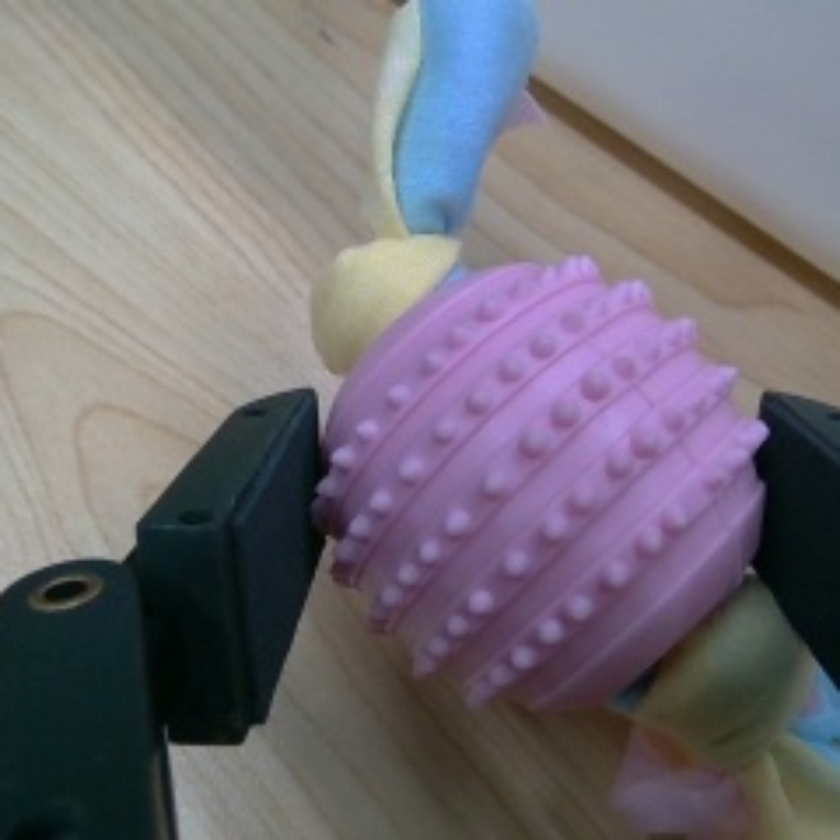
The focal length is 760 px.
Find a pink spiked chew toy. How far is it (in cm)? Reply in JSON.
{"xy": [540, 502], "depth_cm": 7.6}
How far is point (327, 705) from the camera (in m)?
0.121
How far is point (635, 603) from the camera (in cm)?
7.8
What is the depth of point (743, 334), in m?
0.166
